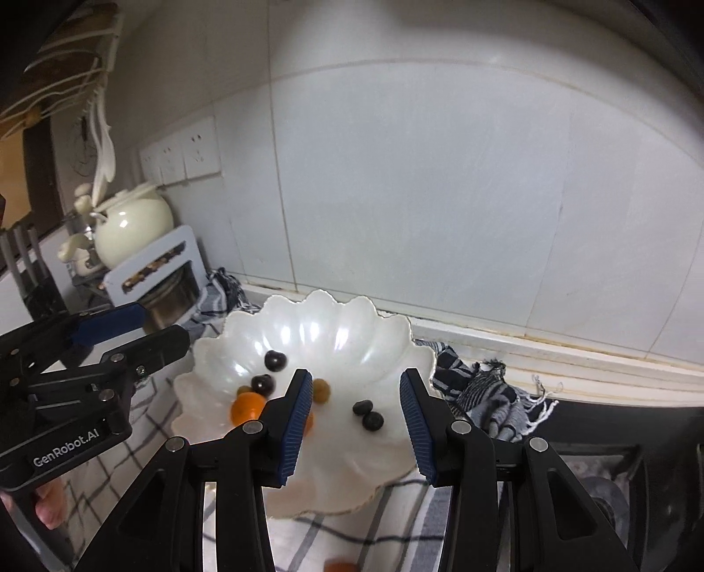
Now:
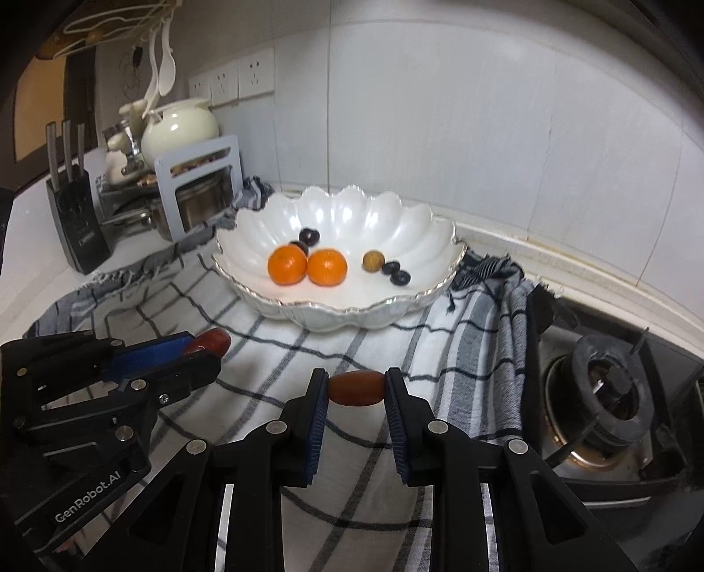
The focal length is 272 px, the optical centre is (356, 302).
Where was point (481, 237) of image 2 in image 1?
[470, 341]
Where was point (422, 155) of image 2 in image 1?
[398, 250]
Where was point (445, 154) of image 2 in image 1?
[426, 249]
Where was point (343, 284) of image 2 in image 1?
[312, 429]
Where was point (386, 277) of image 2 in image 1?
[358, 418]
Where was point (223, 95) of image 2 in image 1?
[172, 173]
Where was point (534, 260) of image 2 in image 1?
[532, 357]
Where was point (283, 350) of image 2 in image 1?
hidden
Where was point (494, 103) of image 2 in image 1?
[489, 177]
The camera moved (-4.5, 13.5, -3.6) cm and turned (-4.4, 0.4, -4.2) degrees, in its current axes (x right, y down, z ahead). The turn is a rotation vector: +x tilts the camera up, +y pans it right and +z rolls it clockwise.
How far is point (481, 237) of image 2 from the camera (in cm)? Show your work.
In image 1: (470, 341)
Lens distortion: too large to triangulate
Estimated depth ≈ 37.3 cm
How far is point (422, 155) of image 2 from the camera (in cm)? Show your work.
In image 1: (398, 250)
Lens distortion: too large to triangulate
Estimated depth ≈ 34.9 cm
